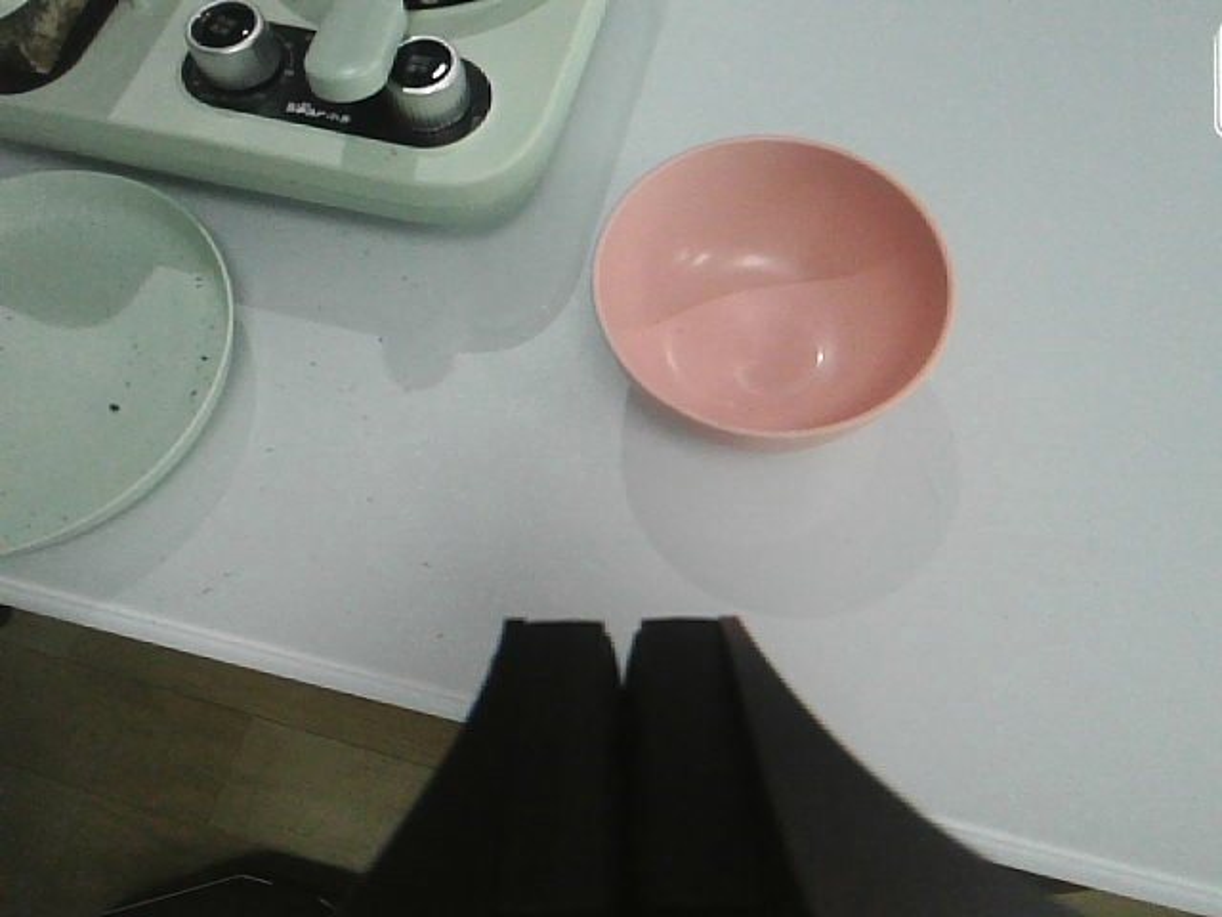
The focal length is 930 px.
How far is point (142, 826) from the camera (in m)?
1.132
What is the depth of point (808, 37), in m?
0.485
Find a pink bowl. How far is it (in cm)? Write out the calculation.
Position in the image: (774, 277)
Endpoints: (615, 209), (930, 366)
Size in the image = √((930 − 615)² + (366 − 209)²) = 352 px
Real size ≈ 13.6 cm
Depth = focal length × real size ÷ size in the image = 930 × 13.6 ÷ 352 = 35.9 cm
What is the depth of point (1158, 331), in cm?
40.4
